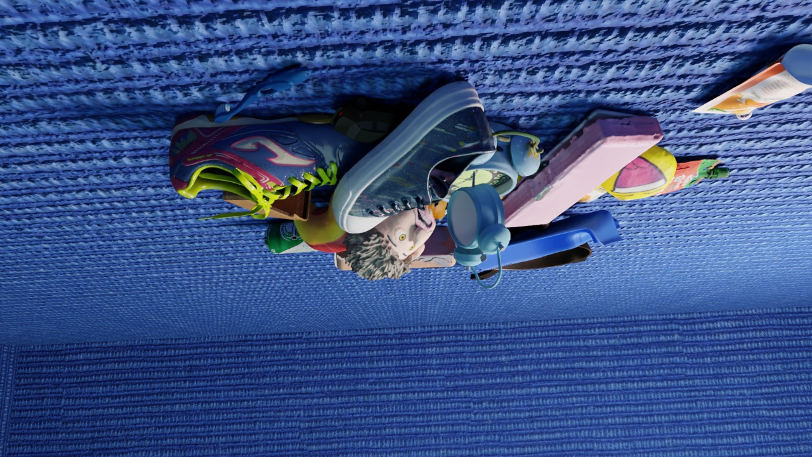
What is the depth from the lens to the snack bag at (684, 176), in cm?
81.0
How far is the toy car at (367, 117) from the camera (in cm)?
59.4
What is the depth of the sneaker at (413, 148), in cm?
61.1
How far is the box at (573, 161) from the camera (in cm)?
72.5
